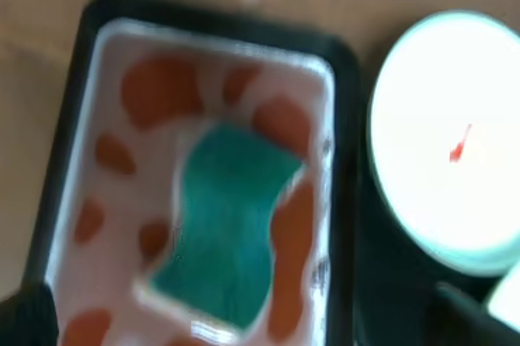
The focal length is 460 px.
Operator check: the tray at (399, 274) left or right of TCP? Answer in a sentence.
To grasp the tray at (399, 274), the jaws have to slide right.
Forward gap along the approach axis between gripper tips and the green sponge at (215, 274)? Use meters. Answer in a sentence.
Along where the gripper points, the separation between its tips and the green sponge at (215, 274) is 0.133 meters.
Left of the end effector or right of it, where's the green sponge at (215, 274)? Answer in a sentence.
To reach the green sponge at (215, 274), the hand has to go left.
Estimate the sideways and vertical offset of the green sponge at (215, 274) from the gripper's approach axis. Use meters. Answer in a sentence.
The sideways and vertical offset from the gripper's axis to the green sponge at (215, 274) is 0.014 meters left and 0.110 meters down.
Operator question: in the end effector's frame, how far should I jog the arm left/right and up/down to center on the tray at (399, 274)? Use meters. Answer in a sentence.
The sideways and vertical offset from the gripper's axis to the tray at (399, 274) is 0.111 meters right and 0.147 meters down.
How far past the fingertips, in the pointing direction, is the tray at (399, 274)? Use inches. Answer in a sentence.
For the fingertips to be even with the tray at (399, 274), the arm must advance 6.9 inches.
